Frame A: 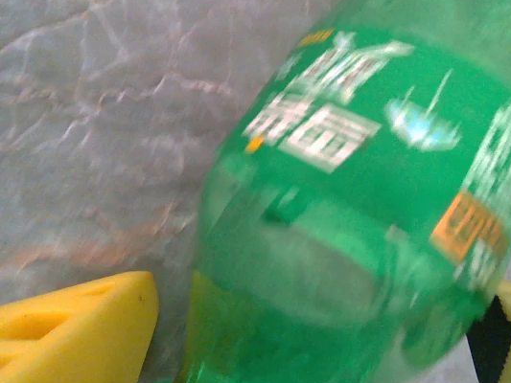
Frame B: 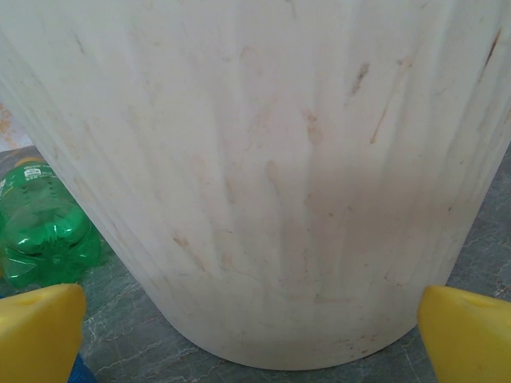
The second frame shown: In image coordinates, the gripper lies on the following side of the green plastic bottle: right.
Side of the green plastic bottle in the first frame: right.
